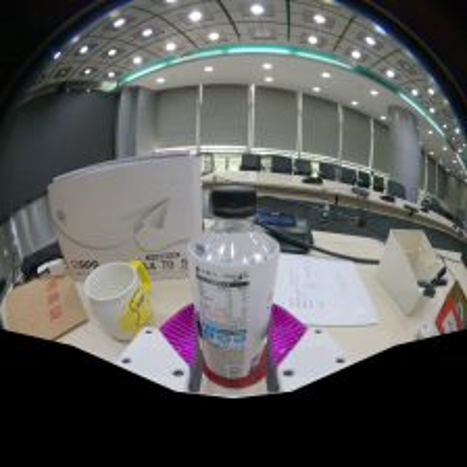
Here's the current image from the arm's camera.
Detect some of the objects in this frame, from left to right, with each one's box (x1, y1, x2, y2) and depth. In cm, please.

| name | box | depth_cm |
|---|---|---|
| white paper box | [48, 152, 202, 279] | 25.7 |
| white mug | [83, 261, 154, 340] | 22.7 |
| black office chair | [240, 154, 263, 171] | 432.1 |
| black office chair | [271, 156, 292, 175] | 427.2 |
| white paper sheet | [273, 254, 377, 325] | 30.6 |
| black office chair | [294, 158, 311, 175] | 444.8 |
| black office chair | [319, 163, 336, 179] | 432.7 |
| black office chair | [340, 167, 357, 186] | 437.9 |
| black office chair | [357, 171, 371, 188] | 451.9 |
| black office chair | [373, 175, 384, 192] | 443.0 |

